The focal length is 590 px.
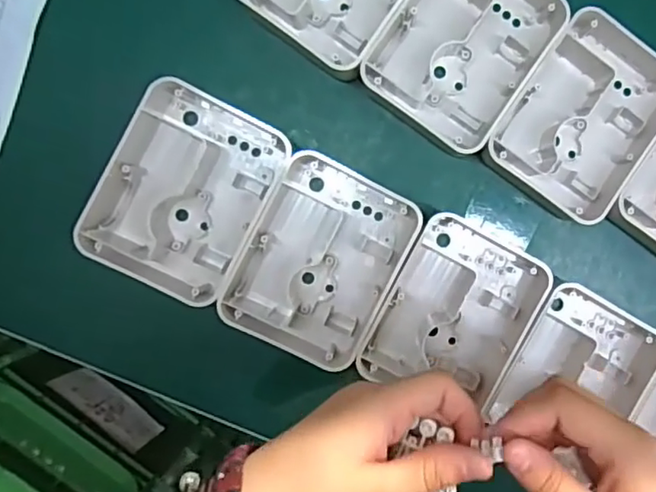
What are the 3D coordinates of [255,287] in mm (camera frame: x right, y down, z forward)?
(-48, 29, 444)

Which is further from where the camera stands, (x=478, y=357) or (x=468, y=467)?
(x=478, y=357)

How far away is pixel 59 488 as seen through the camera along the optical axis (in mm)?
436

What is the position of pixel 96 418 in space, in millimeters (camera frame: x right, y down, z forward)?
(-180, 140, 533)

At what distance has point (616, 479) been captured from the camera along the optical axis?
227mm

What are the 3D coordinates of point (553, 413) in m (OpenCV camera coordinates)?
(0.098, 0.073, 0.246)

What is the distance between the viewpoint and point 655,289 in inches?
16.79

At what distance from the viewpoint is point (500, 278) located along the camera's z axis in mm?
430

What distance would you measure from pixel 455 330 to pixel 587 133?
178 mm

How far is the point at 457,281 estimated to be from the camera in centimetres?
43.5

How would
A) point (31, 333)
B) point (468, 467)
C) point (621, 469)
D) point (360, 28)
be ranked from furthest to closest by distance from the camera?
1. point (31, 333)
2. point (360, 28)
3. point (468, 467)
4. point (621, 469)

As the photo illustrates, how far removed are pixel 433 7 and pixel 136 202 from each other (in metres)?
0.25

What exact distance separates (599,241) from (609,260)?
1.8 cm

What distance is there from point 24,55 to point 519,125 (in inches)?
13.38

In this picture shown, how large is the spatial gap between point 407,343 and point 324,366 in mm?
64

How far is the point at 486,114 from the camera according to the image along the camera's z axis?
0.42 m

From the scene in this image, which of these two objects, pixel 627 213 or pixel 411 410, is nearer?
pixel 411 410

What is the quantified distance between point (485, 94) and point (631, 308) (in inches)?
7.88

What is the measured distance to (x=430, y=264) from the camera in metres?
0.43

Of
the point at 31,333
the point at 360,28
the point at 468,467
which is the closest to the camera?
the point at 468,467

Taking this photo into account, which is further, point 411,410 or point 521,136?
point 521,136

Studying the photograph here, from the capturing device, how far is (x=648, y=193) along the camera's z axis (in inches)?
16.09

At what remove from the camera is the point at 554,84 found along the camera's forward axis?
1.345 ft
